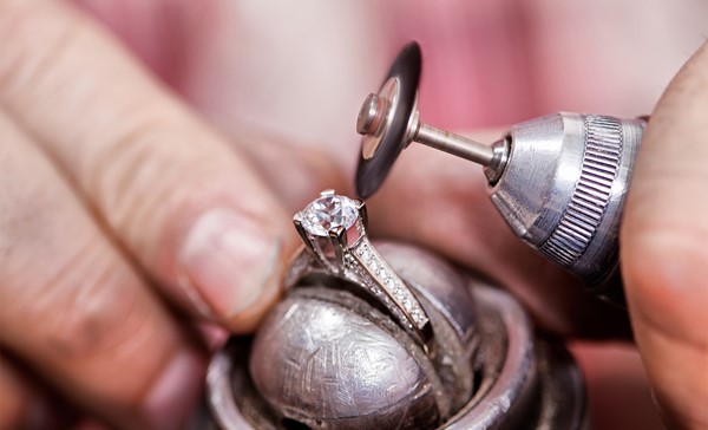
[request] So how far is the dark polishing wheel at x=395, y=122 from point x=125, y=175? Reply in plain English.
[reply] Estimated: 7.9cm.
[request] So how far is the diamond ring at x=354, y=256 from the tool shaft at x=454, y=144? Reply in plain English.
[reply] Estimated: 1.9cm.
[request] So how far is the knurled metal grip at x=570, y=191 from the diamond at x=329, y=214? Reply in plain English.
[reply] Estimated: 3.0cm.
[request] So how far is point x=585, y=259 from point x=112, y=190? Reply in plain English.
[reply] Estimated: 9.7cm.
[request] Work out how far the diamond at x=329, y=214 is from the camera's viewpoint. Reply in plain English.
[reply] 16.3cm.
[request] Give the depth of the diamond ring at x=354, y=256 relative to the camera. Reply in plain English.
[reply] Its depth is about 16.4cm.
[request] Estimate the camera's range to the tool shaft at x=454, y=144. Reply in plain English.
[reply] Close to 16.3cm.
